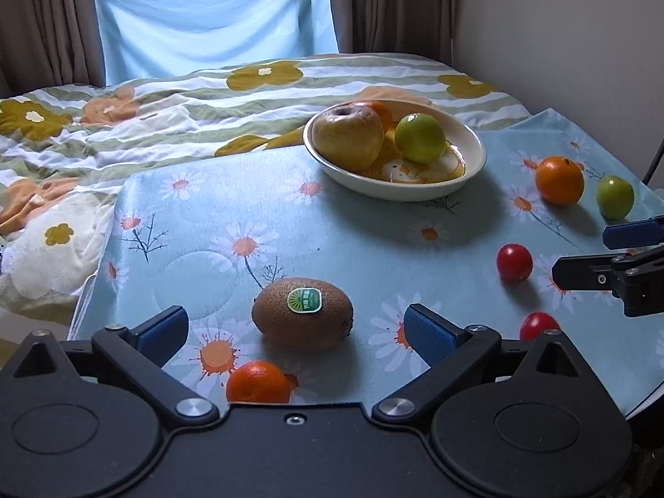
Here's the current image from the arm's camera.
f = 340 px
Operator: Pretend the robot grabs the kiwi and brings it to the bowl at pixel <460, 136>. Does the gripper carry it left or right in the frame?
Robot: right
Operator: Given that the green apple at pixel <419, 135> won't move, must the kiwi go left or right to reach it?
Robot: right
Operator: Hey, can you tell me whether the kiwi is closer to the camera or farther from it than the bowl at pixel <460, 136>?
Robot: closer
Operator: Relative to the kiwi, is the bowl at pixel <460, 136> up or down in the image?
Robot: up
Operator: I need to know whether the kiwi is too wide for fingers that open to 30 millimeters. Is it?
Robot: yes
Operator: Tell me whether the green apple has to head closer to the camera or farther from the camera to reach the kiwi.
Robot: closer
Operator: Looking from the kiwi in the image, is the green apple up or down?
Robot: up
